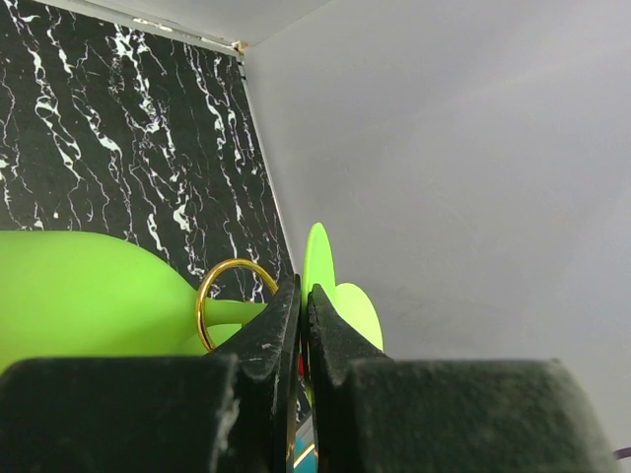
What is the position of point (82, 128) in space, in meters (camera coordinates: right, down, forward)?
(-0.280, -0.137, 0.473)

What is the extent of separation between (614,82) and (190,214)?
60.9cm

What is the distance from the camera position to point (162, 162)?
56.5 centimetres

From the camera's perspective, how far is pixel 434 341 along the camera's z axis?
70.2 centimetres

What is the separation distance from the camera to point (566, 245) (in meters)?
0.557

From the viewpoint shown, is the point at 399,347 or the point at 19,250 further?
the point at 399,347

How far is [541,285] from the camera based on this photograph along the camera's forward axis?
58.5 centimetres

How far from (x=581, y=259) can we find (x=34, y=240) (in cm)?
64.2

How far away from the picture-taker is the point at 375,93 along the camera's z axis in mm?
676

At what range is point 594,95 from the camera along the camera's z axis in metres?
0.509

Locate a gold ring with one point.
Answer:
[204, 292]

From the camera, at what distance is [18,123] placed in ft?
1.363

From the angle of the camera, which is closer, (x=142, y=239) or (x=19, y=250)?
(x=19, y=250)

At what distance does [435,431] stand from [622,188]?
0.636 metres

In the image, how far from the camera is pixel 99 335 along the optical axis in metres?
0.152

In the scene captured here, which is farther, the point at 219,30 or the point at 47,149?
the point at 219,30

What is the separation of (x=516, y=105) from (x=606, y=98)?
0.350 ft

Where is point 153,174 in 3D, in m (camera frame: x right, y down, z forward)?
(-0.221, -0.092, 0.548)

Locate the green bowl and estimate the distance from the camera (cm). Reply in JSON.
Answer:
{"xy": [79, 296], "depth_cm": 15.2}
